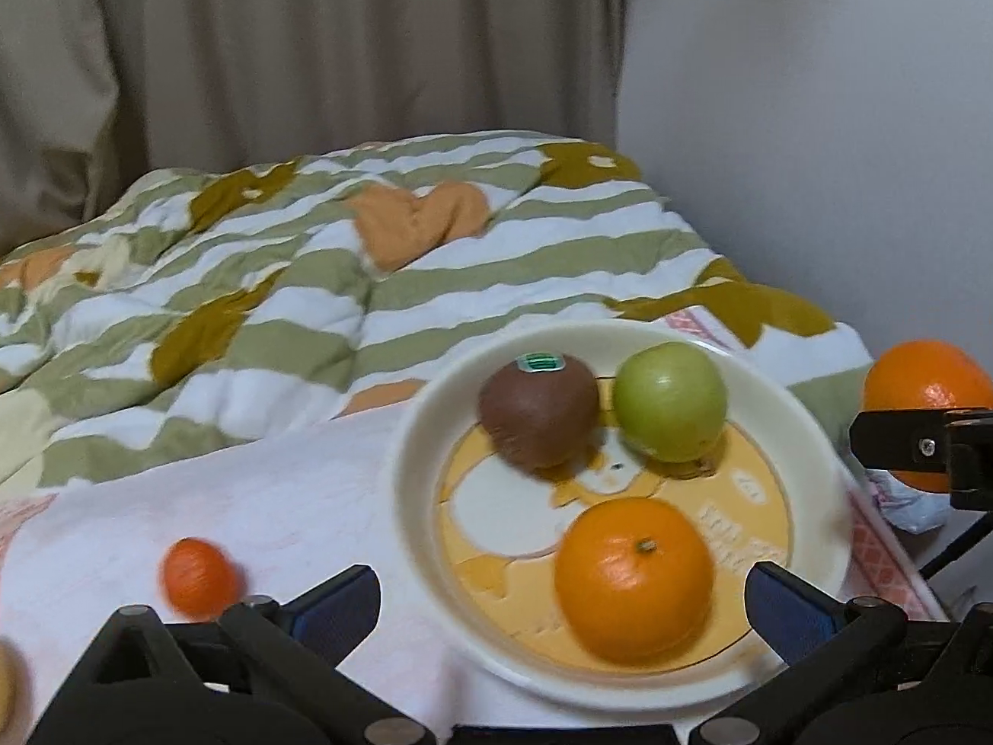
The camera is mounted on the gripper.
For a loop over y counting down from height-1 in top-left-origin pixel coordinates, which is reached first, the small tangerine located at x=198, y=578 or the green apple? The small tangerine
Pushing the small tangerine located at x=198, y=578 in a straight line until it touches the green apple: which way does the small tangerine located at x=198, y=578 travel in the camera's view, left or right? Right
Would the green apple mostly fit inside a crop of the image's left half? No
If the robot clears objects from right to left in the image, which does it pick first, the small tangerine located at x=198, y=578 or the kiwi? The kiwi
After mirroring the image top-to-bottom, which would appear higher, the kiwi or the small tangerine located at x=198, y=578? The small tangerine
